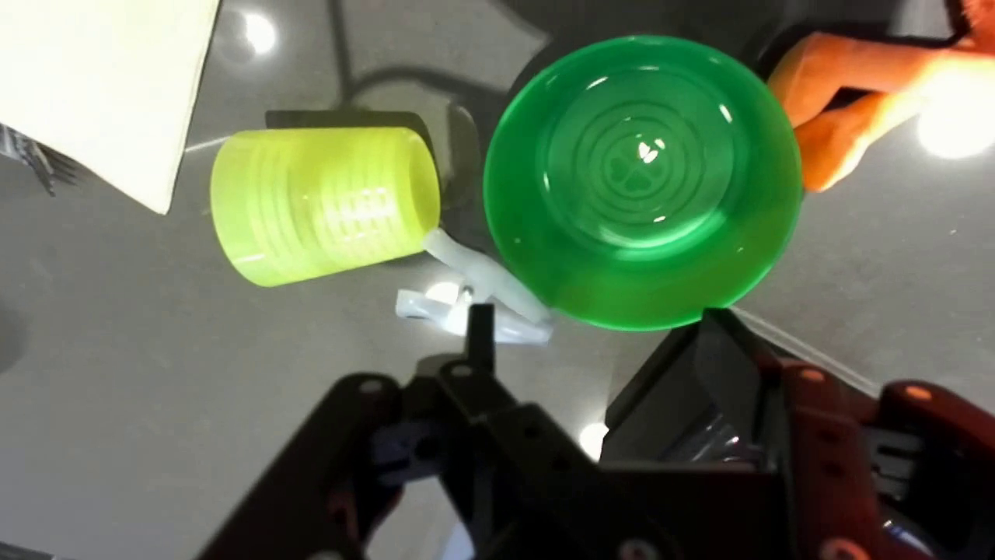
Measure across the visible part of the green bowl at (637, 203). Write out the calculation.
Physical size ~ 12.3 cm
Edges: (498, 248), (785, 117)
Size in the image = sqrt((785 - 498)**2 + (248 - 117)**2) = 315 px
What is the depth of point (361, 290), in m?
0.351
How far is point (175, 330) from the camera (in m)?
0.420
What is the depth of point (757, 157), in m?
0.229
